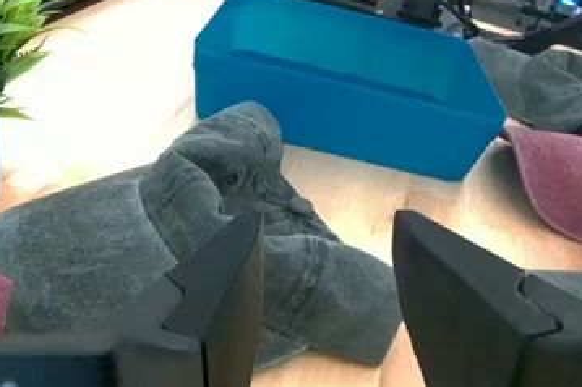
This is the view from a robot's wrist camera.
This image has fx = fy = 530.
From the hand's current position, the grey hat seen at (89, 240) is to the left.
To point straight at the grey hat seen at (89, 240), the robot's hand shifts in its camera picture down.
